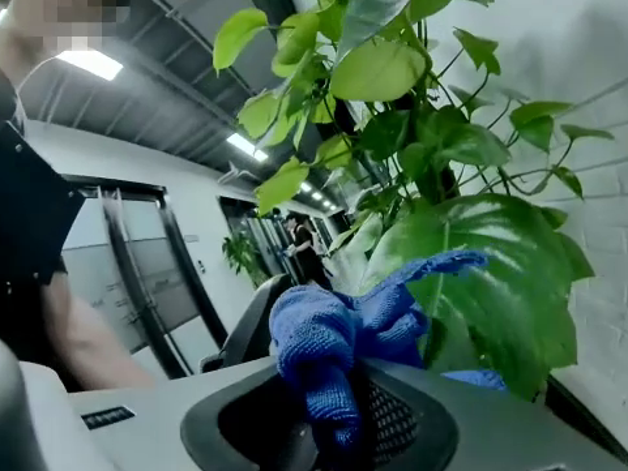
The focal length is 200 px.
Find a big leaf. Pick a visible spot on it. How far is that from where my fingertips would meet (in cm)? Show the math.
Where the fingertips would meet: at (312, 349), depth ≈ 10.7 cm
Big leaf: at (289, 178), depth ≈ 51.7 cm
Forward = object depth − fingertip depth = 51.7 − 10.7 = 41.0 cm
Right of the fingertips ≈ -9.0 cm
Down from the fingertips ≈ -26.6 cm
Total distance = √(forward² + right² + down²) = √(41.0² + (-9.0)² + (-26.6)²) = 49.7 cm
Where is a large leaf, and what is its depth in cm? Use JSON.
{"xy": [388, 76], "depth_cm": 13.5}
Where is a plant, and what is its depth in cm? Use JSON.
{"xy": [422, 129], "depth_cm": 29.0}
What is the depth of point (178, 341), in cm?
185.8
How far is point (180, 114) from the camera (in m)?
2.06
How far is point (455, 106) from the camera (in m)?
0.27
